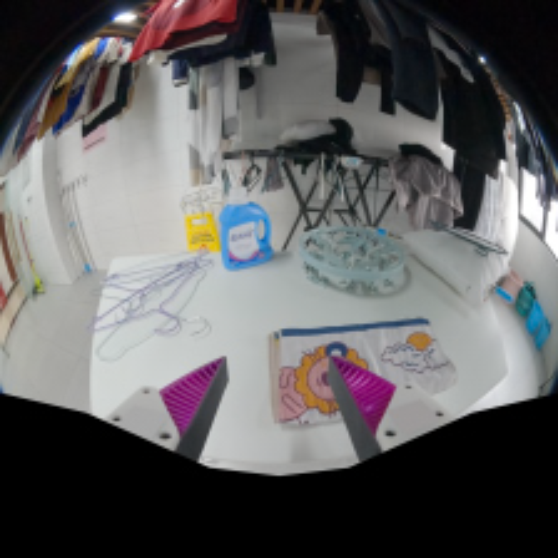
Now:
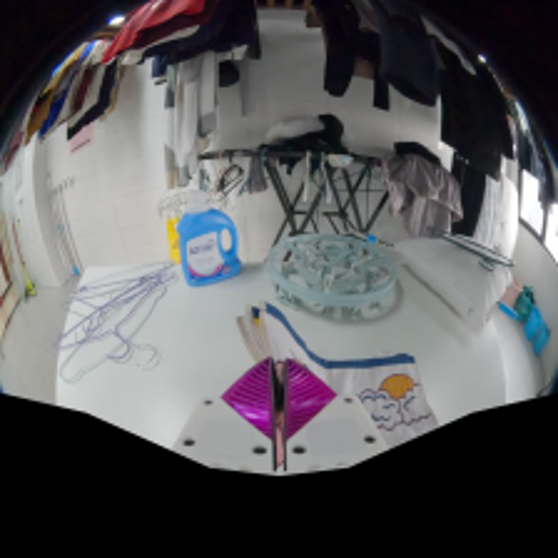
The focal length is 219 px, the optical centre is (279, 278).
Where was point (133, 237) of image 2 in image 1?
[149, 234]
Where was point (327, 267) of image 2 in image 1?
[347, 253]
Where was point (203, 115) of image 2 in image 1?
[226, 118]
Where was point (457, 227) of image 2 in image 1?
[458, 223]
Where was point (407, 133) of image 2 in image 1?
[411, 135]
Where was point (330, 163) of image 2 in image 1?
[342, 164]
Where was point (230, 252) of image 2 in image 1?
[264, 240]
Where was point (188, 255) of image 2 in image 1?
[229, 241]
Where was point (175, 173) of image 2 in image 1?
[200, 171]
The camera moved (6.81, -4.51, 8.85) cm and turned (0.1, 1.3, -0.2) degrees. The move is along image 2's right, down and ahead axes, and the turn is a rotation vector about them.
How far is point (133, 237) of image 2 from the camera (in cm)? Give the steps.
In image 1: (149, 234)
Lens distortion: too large to triangulate
Depth ≈ 158.4 cm
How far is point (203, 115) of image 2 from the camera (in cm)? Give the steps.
In image 1: (226, 118)
Lens distortion: too large to triangulate
Depth ≈ 69.0 cm
